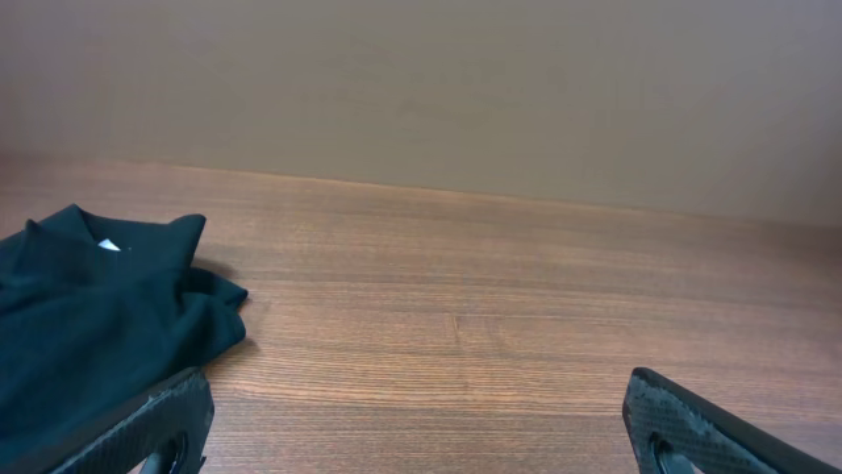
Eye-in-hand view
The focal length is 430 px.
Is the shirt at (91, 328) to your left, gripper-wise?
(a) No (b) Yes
(b)
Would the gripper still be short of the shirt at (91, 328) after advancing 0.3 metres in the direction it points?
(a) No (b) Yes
(a)
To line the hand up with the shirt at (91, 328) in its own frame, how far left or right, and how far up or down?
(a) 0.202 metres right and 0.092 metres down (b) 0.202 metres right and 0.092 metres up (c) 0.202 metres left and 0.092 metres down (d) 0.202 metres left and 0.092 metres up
(c)
